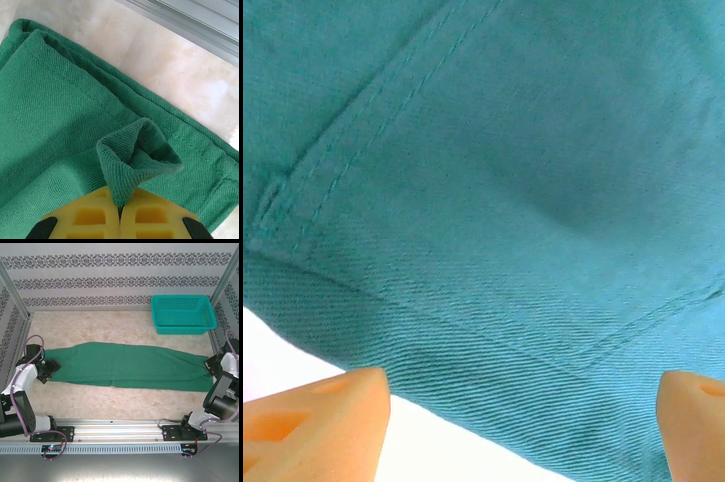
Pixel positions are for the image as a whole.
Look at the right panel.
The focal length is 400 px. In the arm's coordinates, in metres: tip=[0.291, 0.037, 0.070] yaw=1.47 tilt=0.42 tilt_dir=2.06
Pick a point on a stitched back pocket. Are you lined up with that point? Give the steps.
Stitched back pocket: pixel (537, 191)
Where the gripper would land: (480, 322)
Gap right in the image ≈ 0.023 m
Gap up in the image ≈ 0.042 m
Image right, in the arm's axes = (cos(yaw), sin(yaw)) = (cos(1.47), sin(1.47)) = (0.101, 0.995)
Image up, in the arm's axes = (-sin(yaw), cos(yaw)) = (-0.995, 0.101)
Move = gap right * image right + gap up * image up = 0.023 * (0.101, 0.995) + 0.042 * (-0.995, 0.101) = (-0.039, 0.027) m
Goal = tip + move = (0.291, 0.037) + (-0.039, 0.027) = (0.252, 0.064) m
Length of the move = sqrt((-0.039)^2 + 0.027^2) = 0.047 m
Lined up (within 0.02 m)? 0.047 >= 0.02, so no
